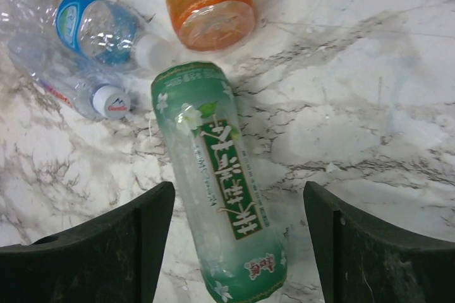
**Question:** How far would my fingertips travel in a straight line to get to the bottle at pixel (213, 23), in inches?
**Answer:** About 5.0 inches from the bottle at pixel (213, 23).

**Question:** Approach-axis distance from fingertips to the green label at pixel (239, 207), please. Use inches.
**Answer:** About 0.4 inches, forward only.

